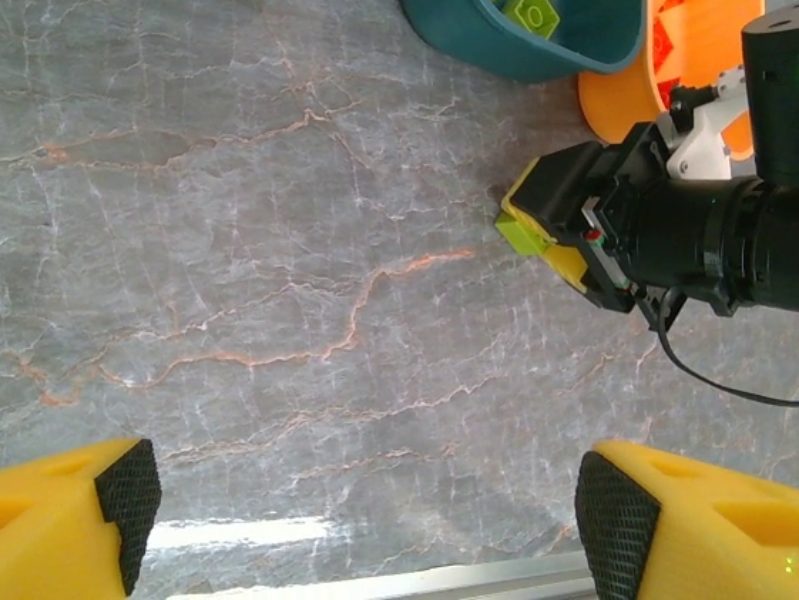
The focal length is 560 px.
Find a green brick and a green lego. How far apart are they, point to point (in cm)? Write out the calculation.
Green brick: at (527, 242), depth ≈ 36.4 cm
Green lego: at (530, 9), depth ≈ 35.8 cm
Difference in the image plane ≈ 15.0 cm
Depth difference = 36.4 − 35.8 = 0.6 cm
Distance = √(difference in the image plane² + depth difference²) = √(15.0² + 0.6²) = 15.0 cm
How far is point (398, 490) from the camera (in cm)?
31.8
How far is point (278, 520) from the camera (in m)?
0.28
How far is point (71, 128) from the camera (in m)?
0.24
